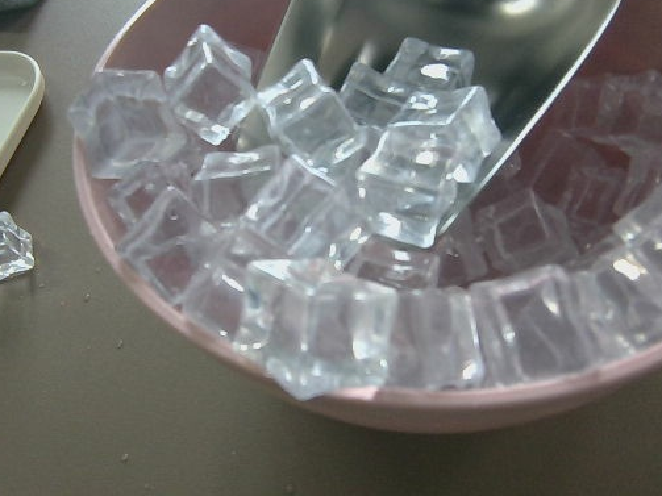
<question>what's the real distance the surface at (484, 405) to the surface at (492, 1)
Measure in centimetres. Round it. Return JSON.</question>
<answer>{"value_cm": 14}</answer>
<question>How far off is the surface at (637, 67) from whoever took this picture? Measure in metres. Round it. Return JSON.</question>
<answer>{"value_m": 0.21}</answer>
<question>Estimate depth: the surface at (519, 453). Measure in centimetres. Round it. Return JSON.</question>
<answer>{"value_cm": 21}</answer>
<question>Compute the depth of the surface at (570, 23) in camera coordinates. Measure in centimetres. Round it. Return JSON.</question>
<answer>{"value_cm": 19}</answer>
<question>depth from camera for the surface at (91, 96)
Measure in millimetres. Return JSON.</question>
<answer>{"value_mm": 185}</answer>
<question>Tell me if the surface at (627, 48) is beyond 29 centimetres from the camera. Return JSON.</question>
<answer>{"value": false}</answer>
